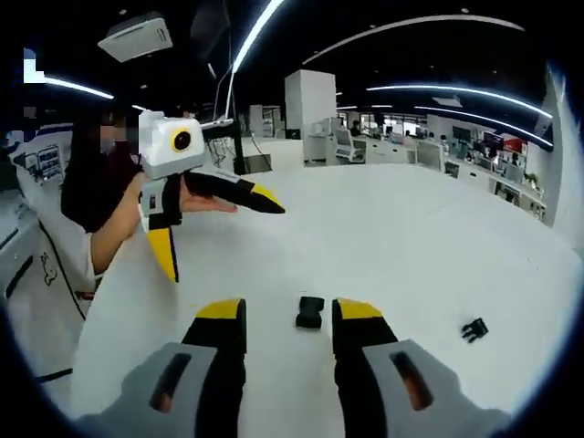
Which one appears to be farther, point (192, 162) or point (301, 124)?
point (301, 124)

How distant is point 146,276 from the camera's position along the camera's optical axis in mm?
173

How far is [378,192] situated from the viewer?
416mm

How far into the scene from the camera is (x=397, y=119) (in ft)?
14.18

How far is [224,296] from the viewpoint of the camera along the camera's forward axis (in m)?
0.16

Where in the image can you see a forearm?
(114, 233)

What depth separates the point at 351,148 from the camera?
3055 mm

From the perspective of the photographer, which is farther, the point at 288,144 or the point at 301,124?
the point at 301,124

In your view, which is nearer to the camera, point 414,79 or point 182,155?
point 182,155

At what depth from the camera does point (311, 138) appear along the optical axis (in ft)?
14.58

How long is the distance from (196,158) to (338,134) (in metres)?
3.65

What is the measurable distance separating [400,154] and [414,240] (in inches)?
100.82

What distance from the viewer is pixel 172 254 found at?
139mm

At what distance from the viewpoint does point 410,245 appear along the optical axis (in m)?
0.22

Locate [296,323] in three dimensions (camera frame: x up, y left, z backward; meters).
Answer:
(-0.082, -0.004, -0.135)

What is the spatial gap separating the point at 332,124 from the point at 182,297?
412.5cm

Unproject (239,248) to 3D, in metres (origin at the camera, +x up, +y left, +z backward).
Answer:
(-0.037, 0.063, -0.231)

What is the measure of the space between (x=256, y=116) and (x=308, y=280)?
223.23 inches
